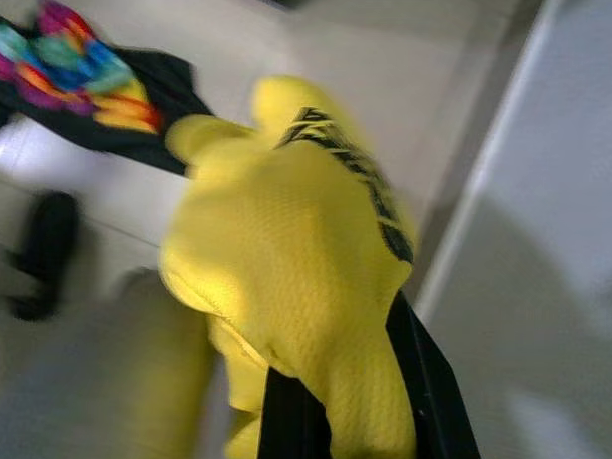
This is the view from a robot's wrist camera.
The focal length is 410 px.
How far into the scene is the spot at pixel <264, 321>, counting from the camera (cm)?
6.4 centimetres.
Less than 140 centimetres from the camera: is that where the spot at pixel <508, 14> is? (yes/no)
Yes.
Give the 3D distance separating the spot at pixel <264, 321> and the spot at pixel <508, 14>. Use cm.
75.1 centimetres.
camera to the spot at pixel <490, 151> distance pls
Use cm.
57.8 centimetres.
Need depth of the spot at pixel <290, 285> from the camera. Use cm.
6.3 centimetres.
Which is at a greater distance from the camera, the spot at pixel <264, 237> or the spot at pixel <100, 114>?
The spot at pixel <100, 114>.
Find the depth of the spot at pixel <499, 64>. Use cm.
61.8 centimetres.
